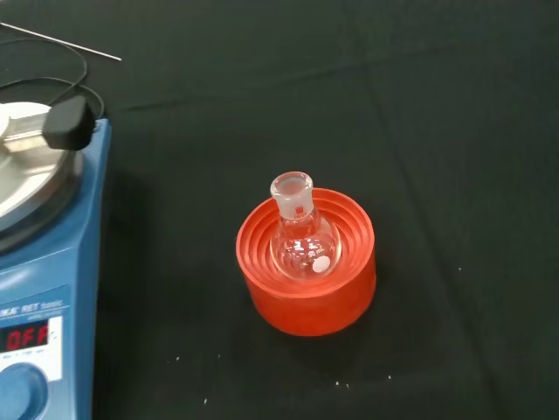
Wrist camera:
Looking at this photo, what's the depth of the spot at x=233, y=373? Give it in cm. Looks like 35.7 centimeters.
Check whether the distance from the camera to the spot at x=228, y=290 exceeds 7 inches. Yes.
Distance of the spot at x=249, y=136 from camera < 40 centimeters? No.
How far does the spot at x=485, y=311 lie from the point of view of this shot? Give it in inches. About 14.2 inches from the camera.
